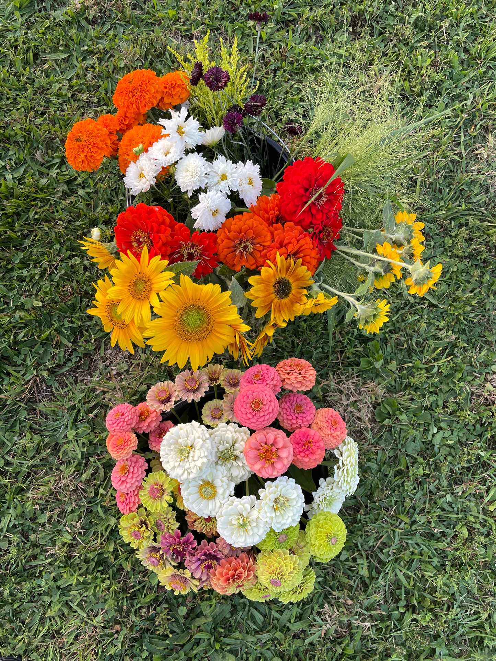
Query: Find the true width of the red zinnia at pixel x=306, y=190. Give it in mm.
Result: 90 millimetres
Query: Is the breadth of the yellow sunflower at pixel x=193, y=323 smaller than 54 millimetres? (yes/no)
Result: No
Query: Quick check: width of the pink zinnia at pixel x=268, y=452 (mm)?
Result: 63 millimetres
